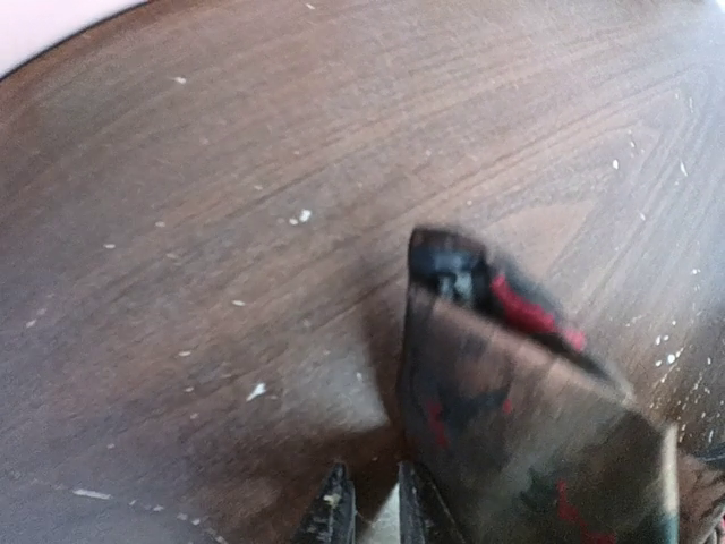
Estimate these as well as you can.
Operator: How far off is point (x=356, y=213) from whoever took this picture?
Robot: 0.104 m.
Operator: How far into the scene is point (x=240, y=450), counting from the camera?
Robot: 0.090 m.
Operator: How far does point (x=187, y=379) lie from the point of view of this shot?
Robot: 0.089 m.
